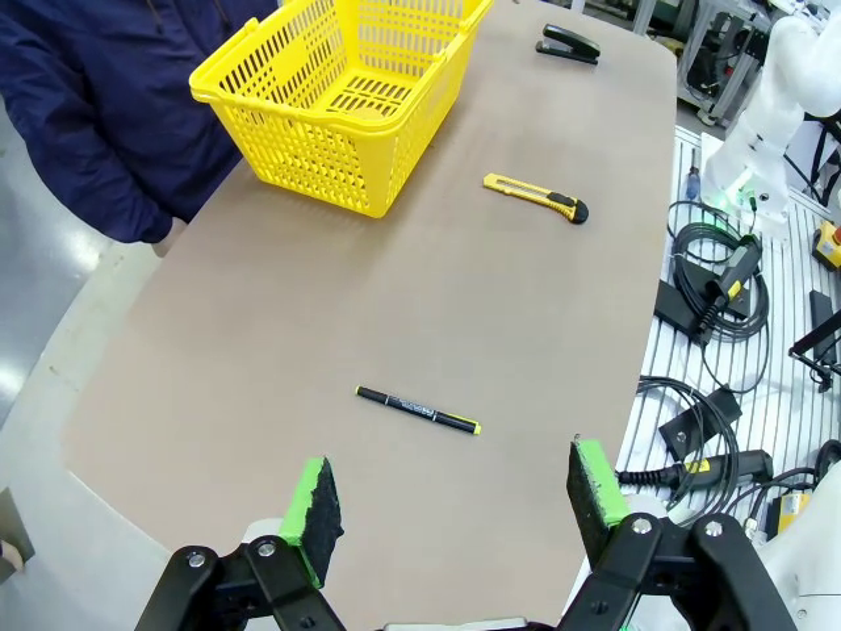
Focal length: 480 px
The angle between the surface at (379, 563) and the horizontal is 0 degrees.
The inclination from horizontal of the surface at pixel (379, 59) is 84 degrees.
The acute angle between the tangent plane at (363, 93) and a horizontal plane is 0 degrees.
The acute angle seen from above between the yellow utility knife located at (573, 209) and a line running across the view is 26 degrees.
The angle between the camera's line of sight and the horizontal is 64 degrees.
